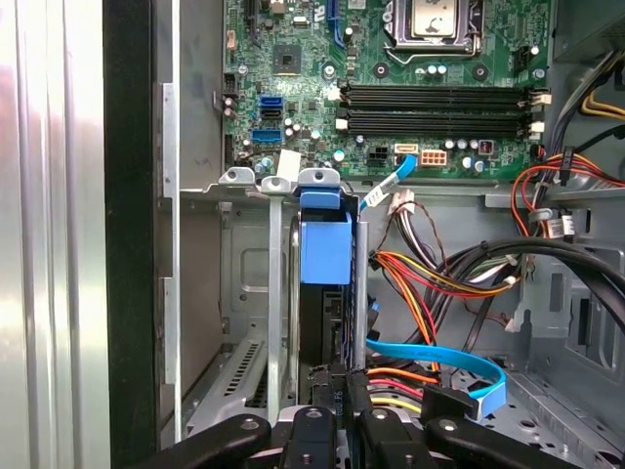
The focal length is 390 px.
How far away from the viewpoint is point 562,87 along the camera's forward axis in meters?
0.300

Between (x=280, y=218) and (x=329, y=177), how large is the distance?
0.089 feet

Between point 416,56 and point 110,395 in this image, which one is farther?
point 416,56

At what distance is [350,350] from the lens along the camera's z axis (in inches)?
6.86

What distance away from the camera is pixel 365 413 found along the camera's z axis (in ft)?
0.377

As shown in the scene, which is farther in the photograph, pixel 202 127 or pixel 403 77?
pixel 403 77

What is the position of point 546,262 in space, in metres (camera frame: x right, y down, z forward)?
(0.158, 0.015, 0.258)

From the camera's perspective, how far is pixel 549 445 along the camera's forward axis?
207 mm

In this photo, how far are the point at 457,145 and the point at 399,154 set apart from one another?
0.043 metres

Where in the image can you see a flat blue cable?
(439, 357)

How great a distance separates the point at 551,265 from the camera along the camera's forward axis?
10.15 inches

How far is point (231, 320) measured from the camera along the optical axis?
0.324m

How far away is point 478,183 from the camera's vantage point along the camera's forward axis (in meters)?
0.306

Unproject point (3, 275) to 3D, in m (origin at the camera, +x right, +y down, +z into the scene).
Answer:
(-0.267, 0.031, 0.329)

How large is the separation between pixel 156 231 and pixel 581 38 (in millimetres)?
310

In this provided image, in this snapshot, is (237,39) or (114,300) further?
(237,39)

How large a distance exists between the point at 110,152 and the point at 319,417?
0.121 meters

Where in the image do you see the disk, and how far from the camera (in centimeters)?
(324,293), 16.8 centimeters

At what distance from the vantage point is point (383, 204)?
1.017ft
